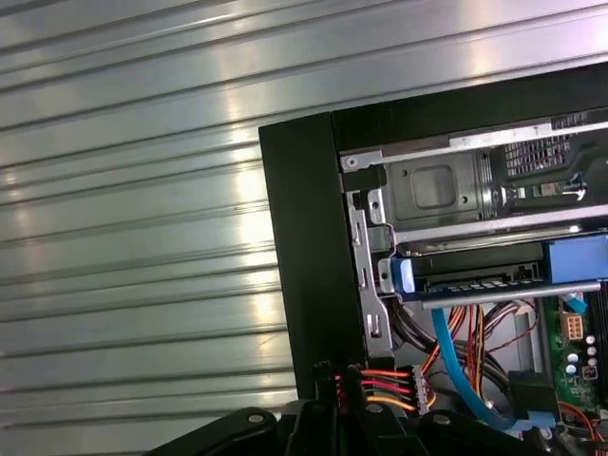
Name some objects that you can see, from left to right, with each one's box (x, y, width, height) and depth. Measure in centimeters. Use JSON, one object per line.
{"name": "blue flat cable", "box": [432, 309, 83, 121], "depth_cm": 21.0}
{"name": "green circuit board", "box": [542, 297, 58, 115], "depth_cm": 31.4}

